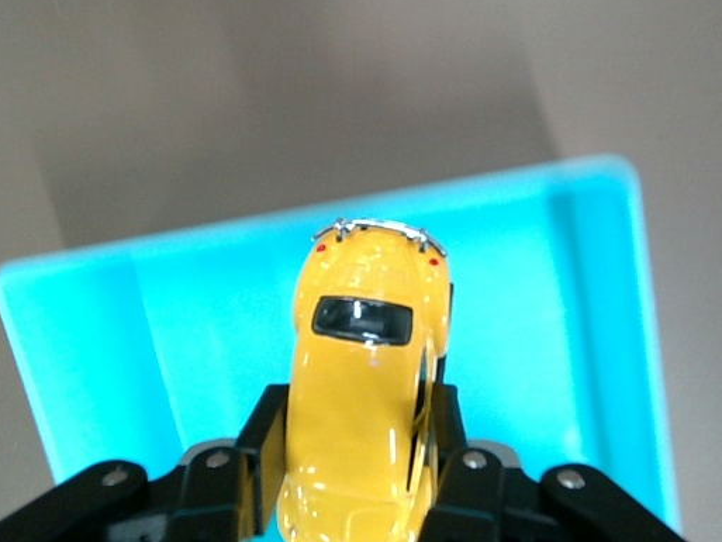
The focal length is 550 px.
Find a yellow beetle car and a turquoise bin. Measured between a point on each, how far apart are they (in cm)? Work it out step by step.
Yellow beetle car: pixel (375, 286), depth ≈ 14.7 cm
Turquoise bin: pixel (149, 342), depth ≈ 38.0 cm
Offset in the image plane ≈ 18.2 cm
Depth offset = 38.0 - 14.7 = 23.3 cm
Distance = √(offset in the image plane² + depth offset²) = √(18.2² + 23.3²) = 29.6 cm
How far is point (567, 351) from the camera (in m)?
0.355
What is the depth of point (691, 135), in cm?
32.3
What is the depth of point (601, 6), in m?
0.316
